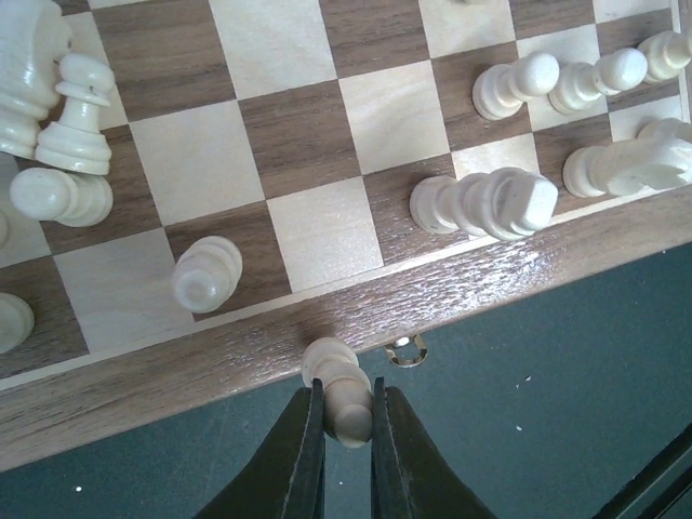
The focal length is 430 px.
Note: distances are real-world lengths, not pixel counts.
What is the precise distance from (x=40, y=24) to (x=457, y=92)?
0.374 feet

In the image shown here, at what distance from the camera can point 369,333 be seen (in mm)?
140

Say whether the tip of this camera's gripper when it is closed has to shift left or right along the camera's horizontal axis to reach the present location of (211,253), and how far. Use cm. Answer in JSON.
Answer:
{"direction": "left", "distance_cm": 3.3}

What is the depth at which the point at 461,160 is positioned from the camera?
13.8cm

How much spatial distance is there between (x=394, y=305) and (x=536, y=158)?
0.070 meters

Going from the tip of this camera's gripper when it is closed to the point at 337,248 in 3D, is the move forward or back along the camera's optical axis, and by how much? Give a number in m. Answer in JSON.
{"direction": "forward", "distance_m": 0.038}

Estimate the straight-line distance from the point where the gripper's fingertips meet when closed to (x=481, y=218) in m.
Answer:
0.052

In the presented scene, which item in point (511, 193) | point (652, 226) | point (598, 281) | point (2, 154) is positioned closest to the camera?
point (511, 193)

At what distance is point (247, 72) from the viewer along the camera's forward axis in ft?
0.399

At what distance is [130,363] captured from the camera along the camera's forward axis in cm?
12.5

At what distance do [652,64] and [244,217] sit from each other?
14.4 centimetres

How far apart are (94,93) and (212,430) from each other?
0.118 metres

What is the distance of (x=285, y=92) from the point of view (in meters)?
0.125

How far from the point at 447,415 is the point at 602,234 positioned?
0.093 meters

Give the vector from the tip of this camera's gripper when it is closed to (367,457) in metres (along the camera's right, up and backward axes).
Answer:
(0.007, -0.046, -0.076)

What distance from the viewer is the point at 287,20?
0.400ft

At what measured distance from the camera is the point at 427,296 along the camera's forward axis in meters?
0.142

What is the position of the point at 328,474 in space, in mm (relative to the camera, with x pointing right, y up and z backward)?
(-8, -85, -169)

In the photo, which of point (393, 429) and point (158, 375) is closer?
point (393, 429)

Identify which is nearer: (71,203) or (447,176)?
(71,203)

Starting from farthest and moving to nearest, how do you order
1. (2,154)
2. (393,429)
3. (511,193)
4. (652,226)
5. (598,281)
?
(598,281), (652,226), (2,154), (511,193), (393,429)

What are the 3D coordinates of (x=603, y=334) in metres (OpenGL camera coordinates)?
(0.114, -0.032, -0.187)

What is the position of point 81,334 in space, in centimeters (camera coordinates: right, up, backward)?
(-7.7, -2.1, -12.1)

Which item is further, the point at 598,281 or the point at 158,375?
the point at 598,281

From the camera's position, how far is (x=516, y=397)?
182 millimetres

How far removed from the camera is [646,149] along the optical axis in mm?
116

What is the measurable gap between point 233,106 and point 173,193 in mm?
30
